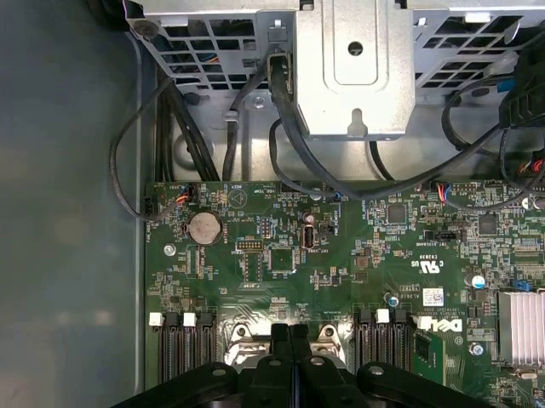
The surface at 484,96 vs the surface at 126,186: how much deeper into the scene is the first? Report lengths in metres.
0.033
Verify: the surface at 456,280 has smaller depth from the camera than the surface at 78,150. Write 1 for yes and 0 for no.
0
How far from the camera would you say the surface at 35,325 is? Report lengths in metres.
0.123
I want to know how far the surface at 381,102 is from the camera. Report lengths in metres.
0.137
